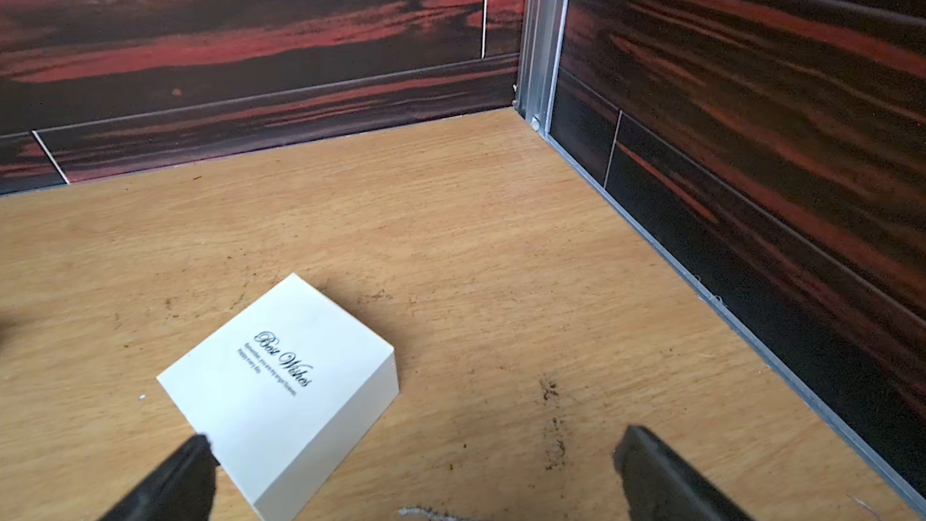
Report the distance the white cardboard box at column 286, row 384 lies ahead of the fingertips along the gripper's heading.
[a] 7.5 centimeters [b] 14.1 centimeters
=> a
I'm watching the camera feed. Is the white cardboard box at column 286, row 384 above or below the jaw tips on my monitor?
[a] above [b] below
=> a
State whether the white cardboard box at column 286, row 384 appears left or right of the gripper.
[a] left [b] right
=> a
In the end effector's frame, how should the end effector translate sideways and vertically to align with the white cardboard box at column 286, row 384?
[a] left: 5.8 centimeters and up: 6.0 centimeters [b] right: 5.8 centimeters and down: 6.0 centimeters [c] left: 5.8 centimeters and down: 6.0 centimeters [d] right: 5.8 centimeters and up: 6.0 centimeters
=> c
